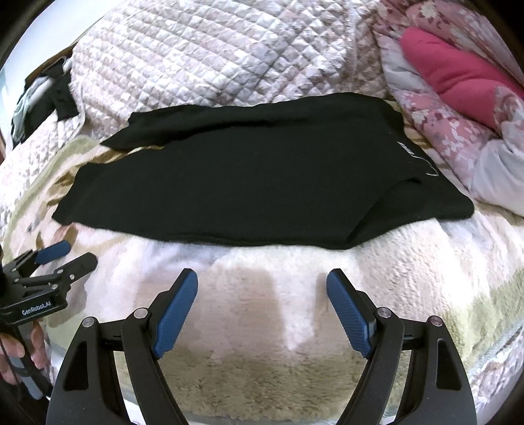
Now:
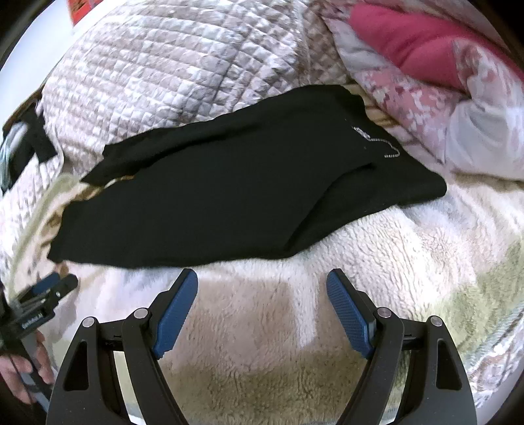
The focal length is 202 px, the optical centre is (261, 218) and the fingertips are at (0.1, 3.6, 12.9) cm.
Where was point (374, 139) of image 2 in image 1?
[417, 156]
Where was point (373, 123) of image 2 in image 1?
[411, 141]
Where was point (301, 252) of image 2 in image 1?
[355, 246]
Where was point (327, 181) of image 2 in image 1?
[384, 185]
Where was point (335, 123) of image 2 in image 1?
[382, 134]
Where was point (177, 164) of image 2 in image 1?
[219, 141]
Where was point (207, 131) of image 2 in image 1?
[250, 116]
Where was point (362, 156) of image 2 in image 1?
[410, 169]
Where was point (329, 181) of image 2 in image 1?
[386, 185]
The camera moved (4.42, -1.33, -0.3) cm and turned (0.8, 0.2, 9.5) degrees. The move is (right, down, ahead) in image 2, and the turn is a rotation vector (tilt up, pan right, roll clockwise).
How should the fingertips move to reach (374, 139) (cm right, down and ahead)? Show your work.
Same point in image 1: (417, 156)
Lens distortion: too large to triangulate
Depth ≈ 17.3 cm
Right of the camera ≈ 11.8 cm
Down from the camera ≈ -8.3 cm
Offset = (right, down, depth) - fingertips = (11.8, -8.3, 17.3) - (0.1, 3.6, 12.9) = (11.7, -11.9, 4.4) cm
Between the fingers? no
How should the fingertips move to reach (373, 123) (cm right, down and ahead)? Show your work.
Same point in image 1: (411, 141)
Lens distortion: too large to triangulate
Depth ≈ 21.8 cm
Right of the camera ≈ 15.2 cm
Down from the camera ≈ -12.9 cm
Offset = (right, down, depth) - fingertips = (15.2, -12.9, 21.8) - (0.1, 3.6, 12.9) = (15.1, -16.5, 8.9) cm
Between the fingers? no
